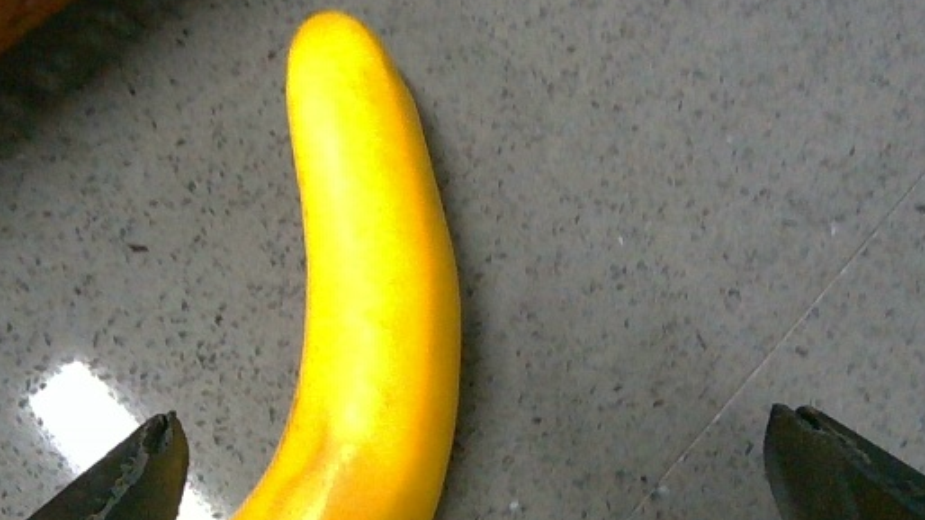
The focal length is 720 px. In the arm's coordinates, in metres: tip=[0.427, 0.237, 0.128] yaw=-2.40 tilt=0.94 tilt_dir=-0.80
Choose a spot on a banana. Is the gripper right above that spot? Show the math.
Banana: at (369, 369)
Going straight down, the gripper lands at: (439, 487)
Gap right in the image ≈ -0.015 m
Gap up in the image ≈ 0.023 m
Image right, in the arm's axes = (cos(yaw), sin(yaw)) = (cos(-2.40), sin(-2.40)) = (-0.737, -0.675)
Image up, in the arm's axes = (-sin(yaw), cos(yaw)) = (0.675, -0.737)
Move = gap right · image right + gap up · image up = -0.015 · (-0.737, -0.675) + 0.023 · (0.675, -0.737) = (0.027, -0.007) m
Goal = tip + move = (0.427, 0.237) + (0.027, -0.007) = (0.454, 0.230) m
Distance to move = √(0.027² + (-0.007)²) = 0.028 m
Lined up (within 0.02 m)? 0.028 ≥ 0.02, so no
